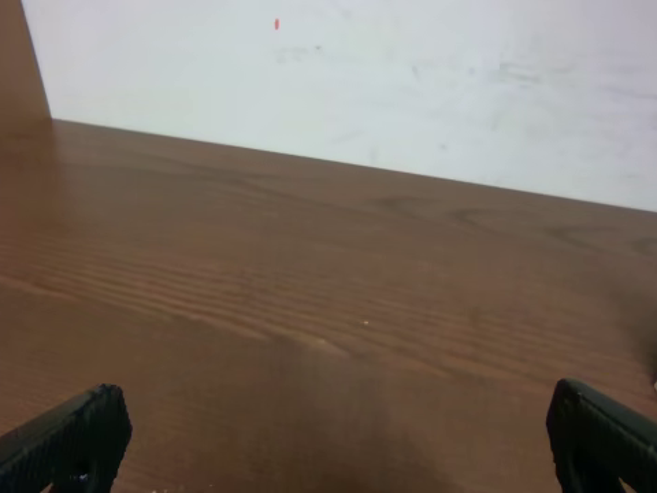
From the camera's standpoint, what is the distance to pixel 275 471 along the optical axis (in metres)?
0.250

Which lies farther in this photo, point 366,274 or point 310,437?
point 366,274

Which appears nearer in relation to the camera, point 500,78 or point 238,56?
point 500,78

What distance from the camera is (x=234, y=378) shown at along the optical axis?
30.1 cm

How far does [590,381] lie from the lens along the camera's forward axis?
324 millimetres

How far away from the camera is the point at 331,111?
23.07 inches

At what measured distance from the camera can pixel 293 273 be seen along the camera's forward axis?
40.3 cm

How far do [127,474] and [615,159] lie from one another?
60.6 cm

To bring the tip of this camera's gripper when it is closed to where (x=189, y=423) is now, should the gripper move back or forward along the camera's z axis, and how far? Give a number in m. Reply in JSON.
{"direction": "forward", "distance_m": 0.175}

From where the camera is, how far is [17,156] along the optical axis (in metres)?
0.556

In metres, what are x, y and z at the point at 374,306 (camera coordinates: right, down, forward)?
(0.039, 0.050, 0.376)

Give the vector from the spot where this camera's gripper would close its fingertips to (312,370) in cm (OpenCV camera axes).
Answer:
(-1.0, 5.3, 21.7)

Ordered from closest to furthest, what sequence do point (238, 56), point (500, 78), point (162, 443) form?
point (162, 443) → point (500, 78) → point (238, 56)

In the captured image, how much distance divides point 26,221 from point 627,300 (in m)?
0.585

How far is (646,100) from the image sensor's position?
1.667 feet

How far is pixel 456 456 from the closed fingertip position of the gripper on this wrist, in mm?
210

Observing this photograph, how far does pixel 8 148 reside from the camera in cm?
57.7

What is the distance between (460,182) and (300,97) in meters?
0.241

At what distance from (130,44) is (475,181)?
49.8 centimetres

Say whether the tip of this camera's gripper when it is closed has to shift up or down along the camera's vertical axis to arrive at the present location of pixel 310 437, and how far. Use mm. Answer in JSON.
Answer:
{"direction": "down", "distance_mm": 82}

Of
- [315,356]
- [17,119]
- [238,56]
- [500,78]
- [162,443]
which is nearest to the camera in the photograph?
[162,443]

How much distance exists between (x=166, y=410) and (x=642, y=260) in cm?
48.8

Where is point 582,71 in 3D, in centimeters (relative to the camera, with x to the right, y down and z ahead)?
(29.1, -20.0, 50.5)

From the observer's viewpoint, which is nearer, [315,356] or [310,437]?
[310,437]

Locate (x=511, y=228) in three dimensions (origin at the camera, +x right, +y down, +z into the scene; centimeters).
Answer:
(20.9, -2.1, 50.8)

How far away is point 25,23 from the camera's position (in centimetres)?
60.0

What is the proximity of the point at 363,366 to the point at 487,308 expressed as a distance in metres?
0.134
